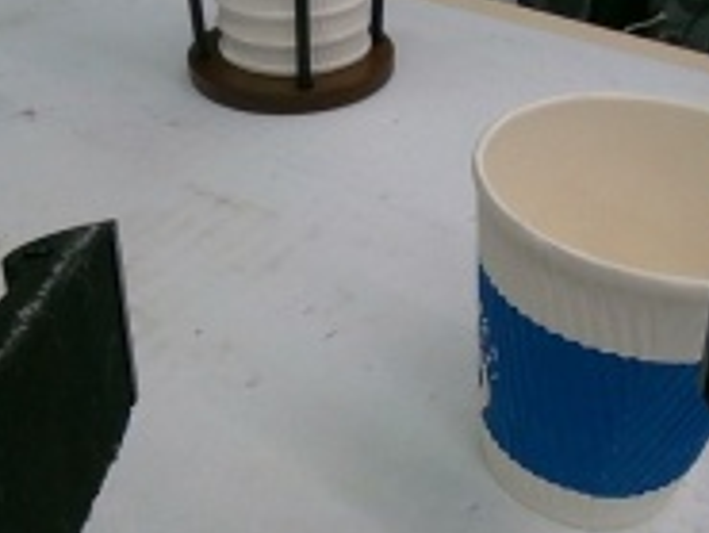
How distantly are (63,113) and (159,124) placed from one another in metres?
0.051

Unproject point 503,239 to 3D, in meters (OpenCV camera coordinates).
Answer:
(0.031, -0.005, 0.176)

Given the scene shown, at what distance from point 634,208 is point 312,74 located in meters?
0.224

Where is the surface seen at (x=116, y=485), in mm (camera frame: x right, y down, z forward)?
(-66, 61, 228)

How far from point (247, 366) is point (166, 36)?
28.4cm

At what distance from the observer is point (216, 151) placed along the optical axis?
377 mm

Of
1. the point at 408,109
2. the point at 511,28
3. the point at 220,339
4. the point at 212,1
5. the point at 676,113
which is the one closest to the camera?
the point at 676,113

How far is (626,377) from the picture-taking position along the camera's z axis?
0.568ft

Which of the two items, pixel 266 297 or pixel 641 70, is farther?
pixel 641 70

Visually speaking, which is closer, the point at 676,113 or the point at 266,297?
the point at 676,113

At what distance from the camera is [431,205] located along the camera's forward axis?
34.0 cm

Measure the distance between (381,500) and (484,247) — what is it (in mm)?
79

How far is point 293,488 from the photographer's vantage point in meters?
0.226

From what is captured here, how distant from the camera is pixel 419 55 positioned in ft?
1.510

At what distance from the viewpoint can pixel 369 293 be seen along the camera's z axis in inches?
11.60

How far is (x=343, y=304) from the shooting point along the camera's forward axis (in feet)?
0.950

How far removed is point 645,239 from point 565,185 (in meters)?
0.027

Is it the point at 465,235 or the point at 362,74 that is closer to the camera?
the point at 465,235

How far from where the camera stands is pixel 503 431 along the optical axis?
0.695ft

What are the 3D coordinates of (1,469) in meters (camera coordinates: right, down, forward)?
(-0.031, 0.018, 0.072)

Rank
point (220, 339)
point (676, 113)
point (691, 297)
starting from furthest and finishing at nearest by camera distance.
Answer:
point (220, 339) → point (676, 113) → point (691, 297)

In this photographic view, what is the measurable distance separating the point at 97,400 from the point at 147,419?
0.519ft

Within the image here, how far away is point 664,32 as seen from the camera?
169.2cm
